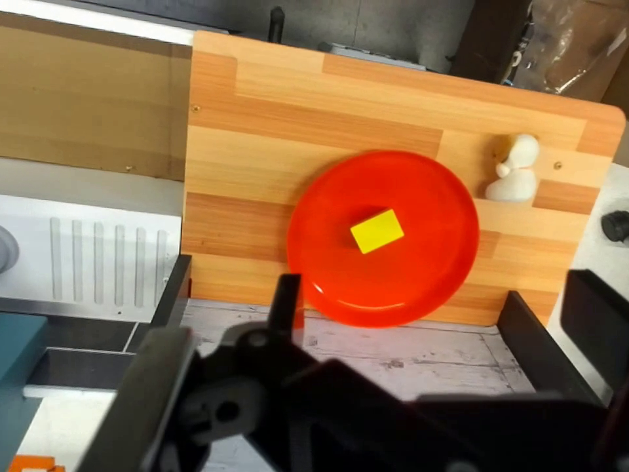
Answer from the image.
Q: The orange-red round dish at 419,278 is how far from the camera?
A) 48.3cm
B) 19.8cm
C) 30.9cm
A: A
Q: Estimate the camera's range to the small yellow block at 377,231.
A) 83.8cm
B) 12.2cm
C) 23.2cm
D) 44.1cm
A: D
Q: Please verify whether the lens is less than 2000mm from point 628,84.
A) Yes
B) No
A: A
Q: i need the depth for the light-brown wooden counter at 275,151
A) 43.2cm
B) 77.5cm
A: A
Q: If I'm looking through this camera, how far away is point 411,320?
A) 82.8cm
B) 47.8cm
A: B
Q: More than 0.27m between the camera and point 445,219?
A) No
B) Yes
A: B
